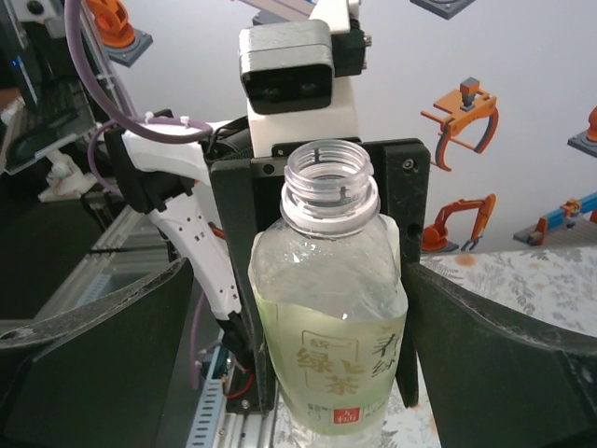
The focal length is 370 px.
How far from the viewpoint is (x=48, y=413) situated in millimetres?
66

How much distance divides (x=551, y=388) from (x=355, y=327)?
0.062 m

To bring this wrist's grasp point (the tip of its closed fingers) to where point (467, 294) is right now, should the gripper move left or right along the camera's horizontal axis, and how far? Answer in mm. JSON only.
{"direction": "right", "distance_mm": 50}

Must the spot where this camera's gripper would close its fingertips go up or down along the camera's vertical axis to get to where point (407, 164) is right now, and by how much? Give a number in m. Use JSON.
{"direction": "up", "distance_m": 0.047}

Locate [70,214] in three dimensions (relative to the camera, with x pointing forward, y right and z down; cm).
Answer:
(129.7, -82.0, -3.0)

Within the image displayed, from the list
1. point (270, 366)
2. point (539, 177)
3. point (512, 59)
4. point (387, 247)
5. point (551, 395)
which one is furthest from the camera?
point (539, 177)

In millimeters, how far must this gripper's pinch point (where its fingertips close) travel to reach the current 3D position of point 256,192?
62

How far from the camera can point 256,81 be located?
0.537 ft

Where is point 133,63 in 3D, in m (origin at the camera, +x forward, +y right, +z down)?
(0.687, -0.314, -0.301)

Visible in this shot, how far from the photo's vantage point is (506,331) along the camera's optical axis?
0.078 meters

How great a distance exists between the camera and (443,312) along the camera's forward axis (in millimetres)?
106

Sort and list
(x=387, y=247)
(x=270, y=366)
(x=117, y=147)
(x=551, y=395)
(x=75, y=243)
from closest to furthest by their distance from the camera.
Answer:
(x=551, y=395)
(x=387, y=247)
(x=270, y=366)
(x=117, y=147)
(x=75, y=243)

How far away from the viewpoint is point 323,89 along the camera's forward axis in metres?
0.172

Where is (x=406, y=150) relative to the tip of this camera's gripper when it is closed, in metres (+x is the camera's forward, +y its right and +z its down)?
(0.027, 0.053, -0.054)

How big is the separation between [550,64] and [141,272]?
3.198ft

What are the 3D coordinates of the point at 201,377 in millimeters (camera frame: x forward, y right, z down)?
(651, -176, 276)

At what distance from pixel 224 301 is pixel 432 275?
1.516 feet

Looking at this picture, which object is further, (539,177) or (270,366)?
(539,177)

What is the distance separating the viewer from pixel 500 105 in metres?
0.681

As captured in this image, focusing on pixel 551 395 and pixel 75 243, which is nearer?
pixel 551 395

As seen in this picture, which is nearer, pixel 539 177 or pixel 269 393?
pixel 269 393

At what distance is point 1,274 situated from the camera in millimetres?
1157

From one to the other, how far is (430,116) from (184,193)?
0.483 metres

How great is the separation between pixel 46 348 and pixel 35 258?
1.397 m

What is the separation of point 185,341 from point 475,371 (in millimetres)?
719

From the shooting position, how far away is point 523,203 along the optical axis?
80.0cm

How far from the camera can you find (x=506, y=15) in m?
0.597
